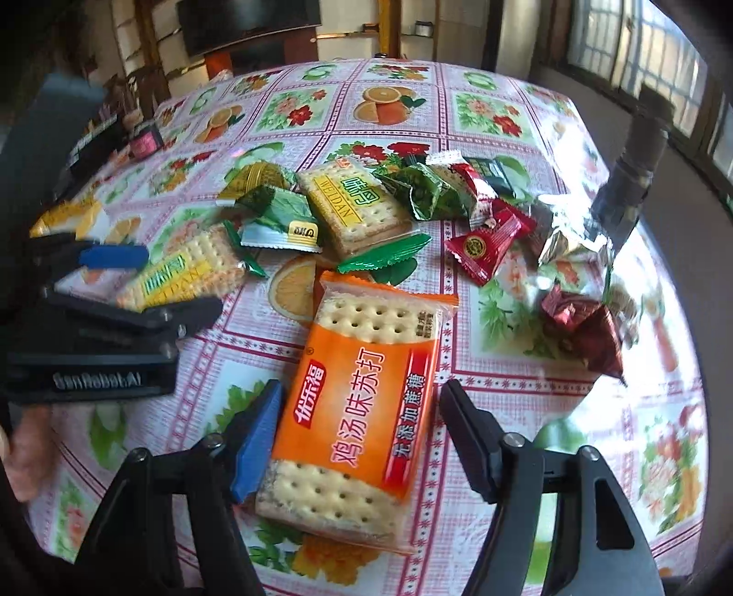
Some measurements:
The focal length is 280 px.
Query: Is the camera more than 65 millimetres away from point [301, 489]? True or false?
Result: True.
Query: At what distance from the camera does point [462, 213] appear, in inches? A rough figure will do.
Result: 7 inches.
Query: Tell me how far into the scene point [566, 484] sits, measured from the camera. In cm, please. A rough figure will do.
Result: 5 centimetres.
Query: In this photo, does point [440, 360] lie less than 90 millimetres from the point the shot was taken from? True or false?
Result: False.
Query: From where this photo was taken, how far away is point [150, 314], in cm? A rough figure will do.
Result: 10 centimetres.
